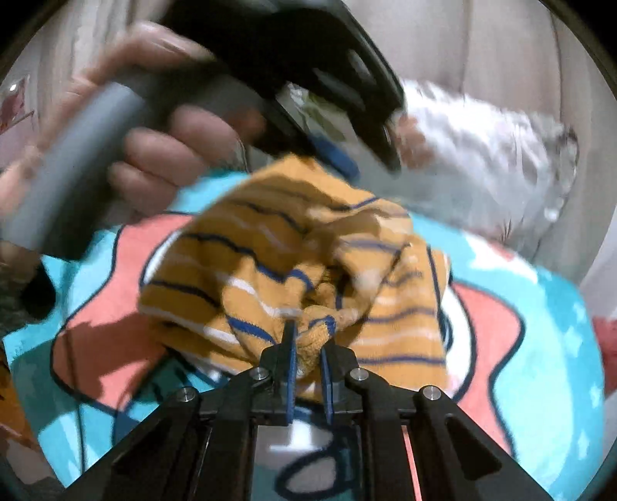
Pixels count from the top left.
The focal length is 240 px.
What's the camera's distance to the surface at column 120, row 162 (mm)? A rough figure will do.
53
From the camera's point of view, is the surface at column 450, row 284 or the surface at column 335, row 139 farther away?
surface at column 335, row 139
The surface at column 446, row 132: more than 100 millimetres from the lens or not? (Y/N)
Y
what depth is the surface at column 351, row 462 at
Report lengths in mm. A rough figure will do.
106
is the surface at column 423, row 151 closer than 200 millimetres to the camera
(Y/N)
N
